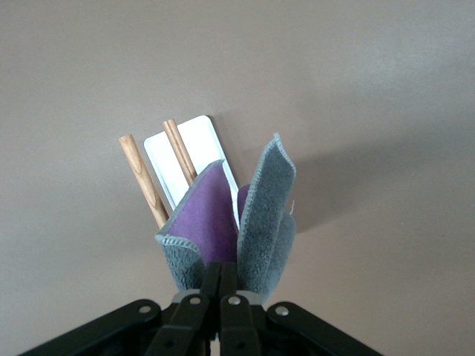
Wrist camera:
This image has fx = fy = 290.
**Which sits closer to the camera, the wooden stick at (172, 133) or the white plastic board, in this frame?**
the wooden stick

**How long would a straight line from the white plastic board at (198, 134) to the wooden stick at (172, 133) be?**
3.7 inches

